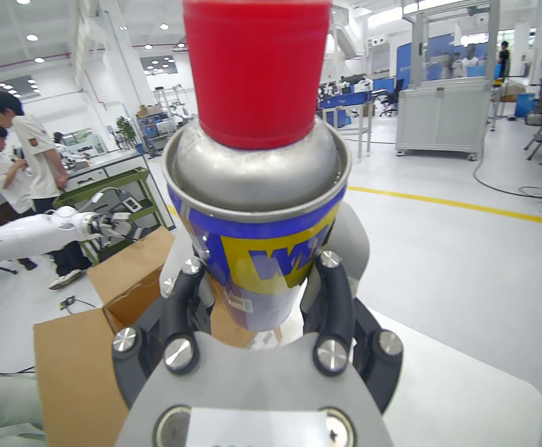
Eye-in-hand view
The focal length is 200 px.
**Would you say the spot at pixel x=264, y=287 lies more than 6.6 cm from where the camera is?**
yep

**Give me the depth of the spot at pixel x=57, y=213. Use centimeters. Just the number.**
54.4

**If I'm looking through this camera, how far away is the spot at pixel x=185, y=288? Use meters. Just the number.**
0.080

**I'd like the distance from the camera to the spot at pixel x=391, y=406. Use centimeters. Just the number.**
31.0

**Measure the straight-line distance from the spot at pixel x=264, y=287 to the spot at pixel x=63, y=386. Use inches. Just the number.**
15.5

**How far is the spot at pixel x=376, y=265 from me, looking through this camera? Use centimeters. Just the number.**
133.7

